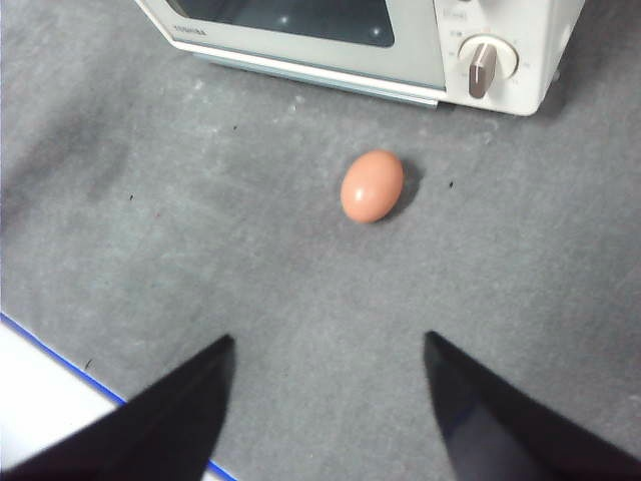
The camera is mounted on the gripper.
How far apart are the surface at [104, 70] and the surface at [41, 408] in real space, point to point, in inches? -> ~14.9 inches
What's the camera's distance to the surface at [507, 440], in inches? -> ~3.0 inches
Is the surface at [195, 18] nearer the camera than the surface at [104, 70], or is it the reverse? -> the surface at [195, 18]
